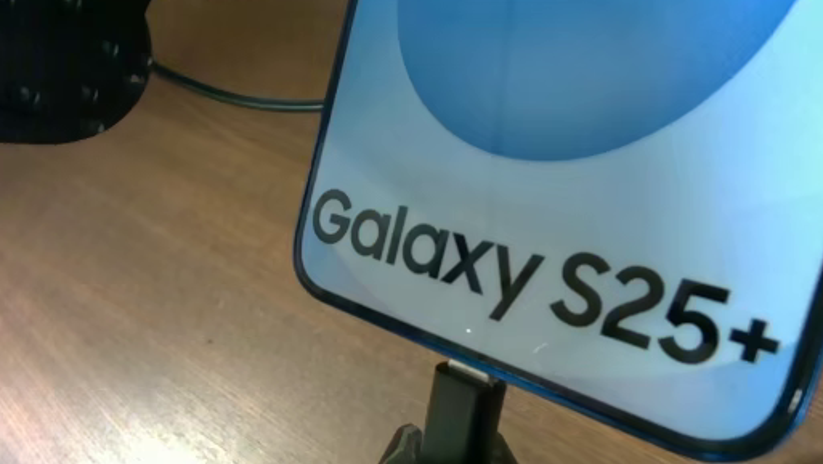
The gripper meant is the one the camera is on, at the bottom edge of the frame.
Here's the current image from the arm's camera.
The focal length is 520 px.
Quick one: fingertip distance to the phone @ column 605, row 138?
6.2 cm
